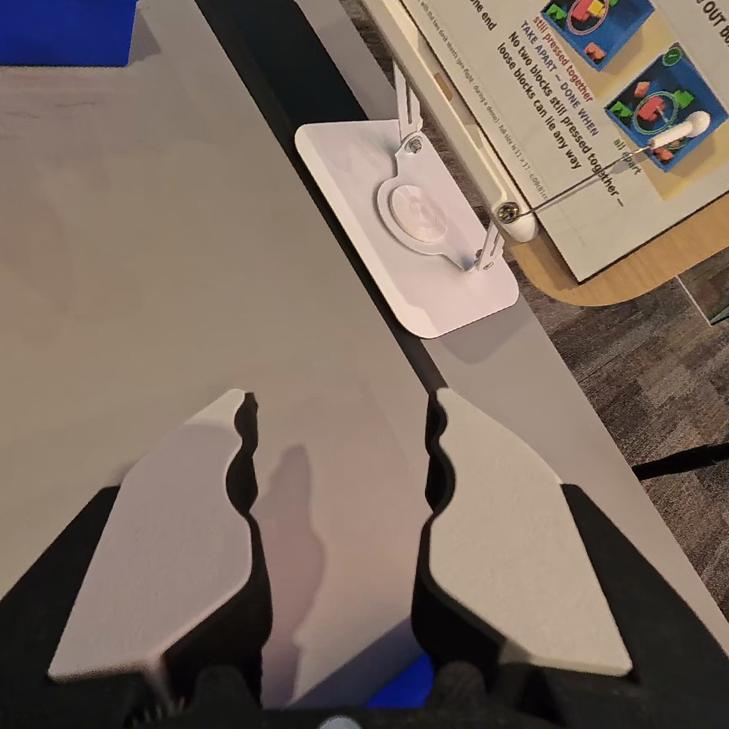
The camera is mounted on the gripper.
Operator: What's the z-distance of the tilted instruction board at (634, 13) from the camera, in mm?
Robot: ~260 mm
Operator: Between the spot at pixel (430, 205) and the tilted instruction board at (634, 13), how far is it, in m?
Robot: ~0.223 m
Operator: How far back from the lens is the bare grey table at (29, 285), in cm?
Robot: ~27.8 cm
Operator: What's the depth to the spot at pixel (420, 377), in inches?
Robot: ~15.2 in
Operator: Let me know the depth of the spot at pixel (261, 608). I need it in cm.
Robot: ~7.1 cm
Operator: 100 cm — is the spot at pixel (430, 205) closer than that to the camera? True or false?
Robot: true
